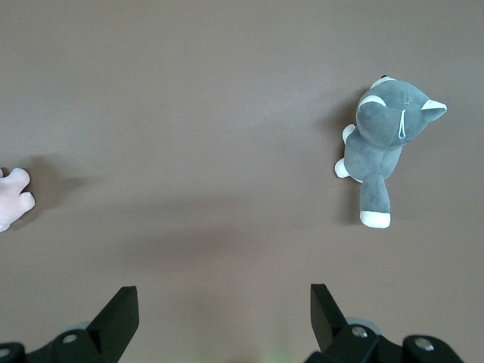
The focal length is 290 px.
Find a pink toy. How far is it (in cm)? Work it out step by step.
Location: (16, 202)
Endpoints: (17, 168), (17, 219)
Span in pixels = 219 - 168 = 51 px
Physical span ≈ 11.0 cm
Depth = focal length · physical span / span in pixels = 290 · 11.0 / 51 = 62.5 cm
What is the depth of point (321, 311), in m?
0.13
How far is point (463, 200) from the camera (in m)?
0.63
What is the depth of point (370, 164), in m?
0.54
